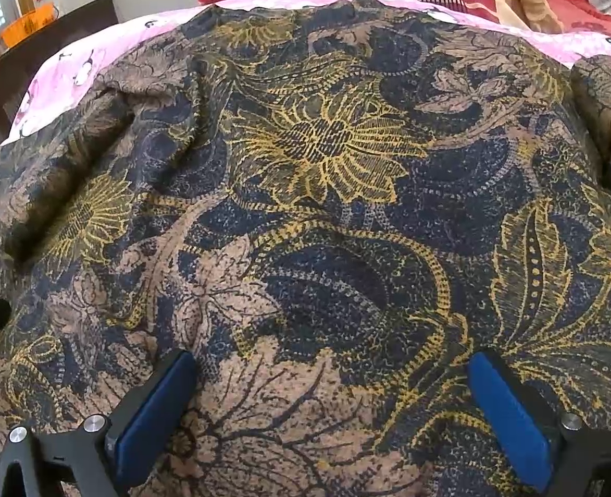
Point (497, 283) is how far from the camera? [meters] 0.098 m
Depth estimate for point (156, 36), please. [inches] 9.2 in
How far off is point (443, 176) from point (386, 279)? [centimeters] 5.2 cm
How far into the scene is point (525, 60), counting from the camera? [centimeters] 14.0 cm
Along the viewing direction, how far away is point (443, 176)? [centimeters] 12.2 cm
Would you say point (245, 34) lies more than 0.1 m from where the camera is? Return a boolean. True
